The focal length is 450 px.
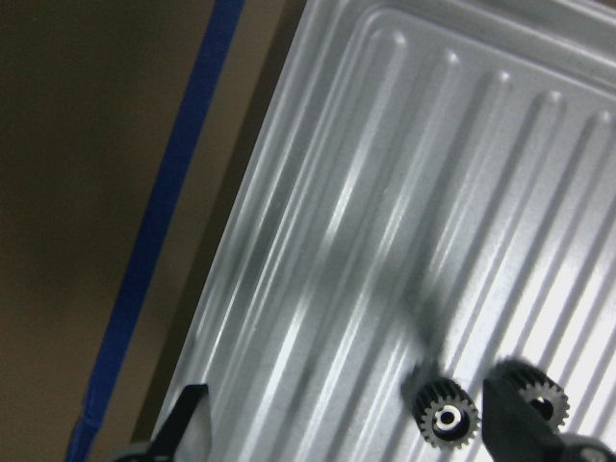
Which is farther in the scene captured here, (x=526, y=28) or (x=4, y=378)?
(x=4, y=378)

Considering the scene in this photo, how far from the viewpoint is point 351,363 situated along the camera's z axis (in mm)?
166

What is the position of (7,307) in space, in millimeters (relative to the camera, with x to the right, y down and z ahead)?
(-115, 29, 169)

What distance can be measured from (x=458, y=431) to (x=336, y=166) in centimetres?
10.4

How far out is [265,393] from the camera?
0.551ft

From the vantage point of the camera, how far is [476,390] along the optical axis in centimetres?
16.6

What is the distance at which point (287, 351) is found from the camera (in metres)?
0.166

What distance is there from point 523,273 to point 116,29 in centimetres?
16.9

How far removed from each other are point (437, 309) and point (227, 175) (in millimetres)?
90

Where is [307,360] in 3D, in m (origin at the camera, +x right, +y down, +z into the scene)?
(-0.001, 0.048, 0.166)

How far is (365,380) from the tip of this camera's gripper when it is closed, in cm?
1.1

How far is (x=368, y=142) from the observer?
0.519 ft

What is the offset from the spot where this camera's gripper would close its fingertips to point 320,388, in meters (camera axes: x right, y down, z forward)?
(-0.008, 0.001, 0.007)

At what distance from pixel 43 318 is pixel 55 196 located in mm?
46

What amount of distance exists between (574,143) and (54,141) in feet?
0.608

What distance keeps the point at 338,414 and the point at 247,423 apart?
0.034m

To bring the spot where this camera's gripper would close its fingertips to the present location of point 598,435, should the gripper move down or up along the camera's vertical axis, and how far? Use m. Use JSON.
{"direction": "down", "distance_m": 0.019}

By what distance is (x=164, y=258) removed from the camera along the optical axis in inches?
6.51

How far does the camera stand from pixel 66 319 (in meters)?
0.169

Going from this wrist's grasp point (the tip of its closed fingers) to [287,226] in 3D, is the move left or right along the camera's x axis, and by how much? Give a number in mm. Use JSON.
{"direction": "left", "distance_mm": 20}

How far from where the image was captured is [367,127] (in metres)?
0.158

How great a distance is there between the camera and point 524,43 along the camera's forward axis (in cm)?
15.3

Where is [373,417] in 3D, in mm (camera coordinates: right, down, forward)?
(24, 70, 168)
